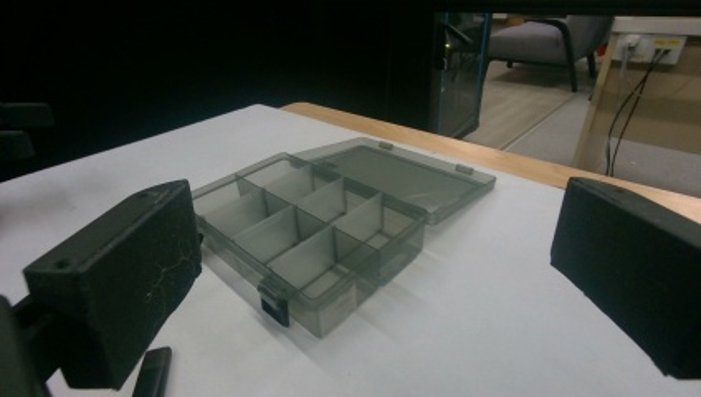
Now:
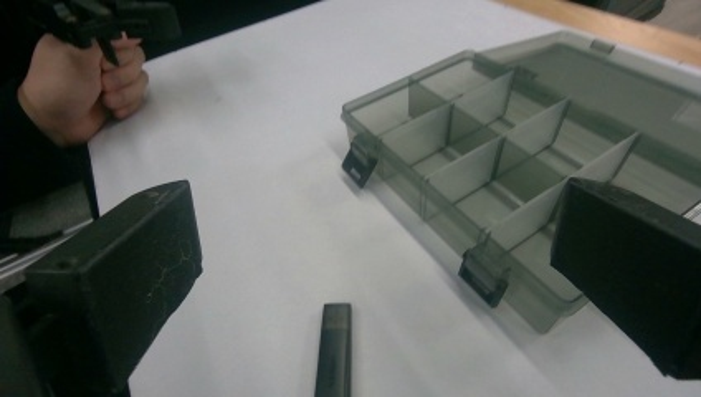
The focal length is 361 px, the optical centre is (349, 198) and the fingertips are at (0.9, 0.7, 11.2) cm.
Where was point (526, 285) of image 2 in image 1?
[295, 298]
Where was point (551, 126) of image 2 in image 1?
[338, 197]
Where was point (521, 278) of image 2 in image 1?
[294, 295]
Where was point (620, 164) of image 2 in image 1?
[382, 216]
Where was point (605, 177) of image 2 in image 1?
[375, 226]
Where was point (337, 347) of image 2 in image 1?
[152, 381]
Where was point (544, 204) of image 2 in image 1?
[320, 245]
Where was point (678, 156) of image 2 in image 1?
[402, 203]
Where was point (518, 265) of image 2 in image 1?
[290, 286]
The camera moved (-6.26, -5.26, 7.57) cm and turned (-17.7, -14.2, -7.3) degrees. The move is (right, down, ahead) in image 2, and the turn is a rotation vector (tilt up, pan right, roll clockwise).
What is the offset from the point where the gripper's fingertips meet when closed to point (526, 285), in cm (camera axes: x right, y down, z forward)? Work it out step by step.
Same point in image 1: (295, 298)
Lens distortion: small
With the camera's turn undone = (295, 298) rotated by (17.7, 14.2, 7.3) degrees = (381, 182)
Shift in x = 381 - 526 = -145 px
Pixels from centre = 381 - 349 = 32 px
Depth = (focal length × move right - pixels from centre × move ahead) / shift = (361 × (-6.26) - 32 × 7.57) / (-145) = (-2259.86 - 242.24) / (-145) = -2502.1 / (-145) = 17.3 cm
Right of the camera = (x - centre x) × depth / focal length = (526 - 349) × 17.3 / 361 = 8.5 cm
Down from the camera = (y - centre y) × depth / focal length = (285 - 198) × 17.3 / 361 = 4.2 cm
From the fingertips = (right, down, depth) - fingertips = (8.5, 4.2, 17.3) - (0.9, 0.7, 11.2) = (7.6, 3.5, 6.1) cm
Between the fingers? no
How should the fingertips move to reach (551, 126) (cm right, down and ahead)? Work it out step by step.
Same point in image 1: (338, 197)
Lens distortion: small
With the camera's turn undone = (338, 197) rotated by (17.7, 14.2, 7.3) degrees = (439, 84)
Shift in x = 439 - 551 = -112 px
Pixels from centre = 439 - 349 = 90 px
Depth = (focal length × move right - pixels from centre × move ahead) / shift = (361 × (-6.26) - 90 × 7.57) / (-112) = (-2259.86 - 681.3) / (-112) = -2941.16 / (-112) = 26.3 cm
Right of the camera = (x - centre x) × depth / focal length = (551 - 349) × 26.3 / 361 = 14.7 cm
Down from the camera = (y - centre y) × depth / focal length = (126 - 198) × 26.3 / 361 = -5.2 cm
From the fingertips = (right, down, depth) - fingertips = (14.7, -5.2, 26.3) - (0.9, 0.7, 11.2) = (13.8, -5.9, 15.1) cm
Between the fingers? no
